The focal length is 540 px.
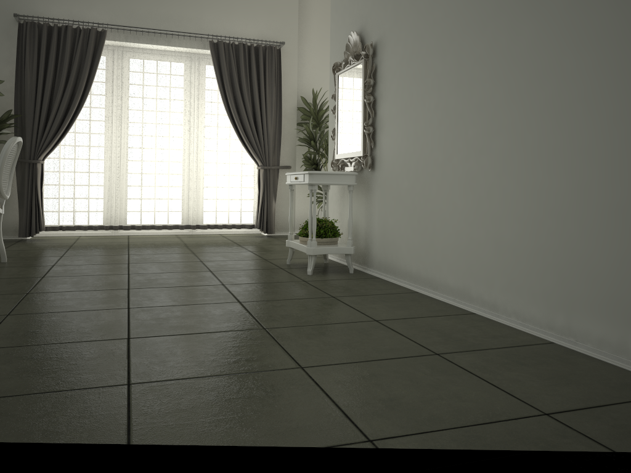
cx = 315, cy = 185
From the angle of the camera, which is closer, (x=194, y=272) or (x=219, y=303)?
(x=219, y=303)

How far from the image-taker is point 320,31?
8.15m

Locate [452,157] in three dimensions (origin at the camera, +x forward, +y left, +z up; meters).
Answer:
(3.27, -0.83, 0.17)

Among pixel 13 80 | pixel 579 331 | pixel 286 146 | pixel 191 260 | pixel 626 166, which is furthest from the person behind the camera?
pixel 286 146

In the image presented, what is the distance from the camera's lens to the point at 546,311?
2.52 meters

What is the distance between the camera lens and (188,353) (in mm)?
2193

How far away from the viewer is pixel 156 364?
205cm

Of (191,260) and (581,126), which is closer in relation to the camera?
(581,126)

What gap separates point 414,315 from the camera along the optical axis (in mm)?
2926

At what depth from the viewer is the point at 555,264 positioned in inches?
97.4

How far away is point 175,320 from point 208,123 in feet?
15.7

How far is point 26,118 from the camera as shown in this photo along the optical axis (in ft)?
20.9

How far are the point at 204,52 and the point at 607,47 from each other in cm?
585

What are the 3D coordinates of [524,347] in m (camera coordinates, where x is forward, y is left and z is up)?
(2.35, -0.90, -0.70)

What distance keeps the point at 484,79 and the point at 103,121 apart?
5.29 metres

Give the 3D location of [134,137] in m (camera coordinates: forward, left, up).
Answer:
(6.92, 2.31, 0.60)

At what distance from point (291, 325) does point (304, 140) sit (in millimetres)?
4858

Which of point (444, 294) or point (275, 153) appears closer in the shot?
point (444, 294)

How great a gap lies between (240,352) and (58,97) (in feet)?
17.5

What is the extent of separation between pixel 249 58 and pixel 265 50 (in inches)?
9.8

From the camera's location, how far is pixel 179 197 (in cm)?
717

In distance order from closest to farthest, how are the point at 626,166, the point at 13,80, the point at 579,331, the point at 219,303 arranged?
1. the point at 626,166
2. the point at 579,331
3. the point at 219,303
4. the point at 13,80

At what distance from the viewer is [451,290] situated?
326 centimetres
